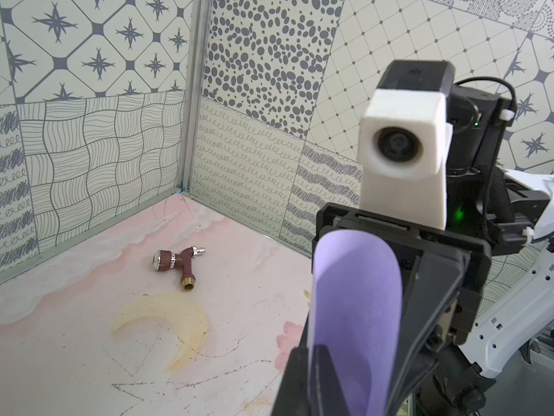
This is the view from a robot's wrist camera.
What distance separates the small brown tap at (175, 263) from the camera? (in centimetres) 62.9 cm
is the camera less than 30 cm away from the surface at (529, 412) No
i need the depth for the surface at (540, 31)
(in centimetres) 47.0 cm
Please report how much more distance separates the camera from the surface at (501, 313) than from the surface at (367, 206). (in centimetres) 23.1 cm
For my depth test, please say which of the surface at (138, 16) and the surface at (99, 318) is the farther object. The surface at (138, 16)
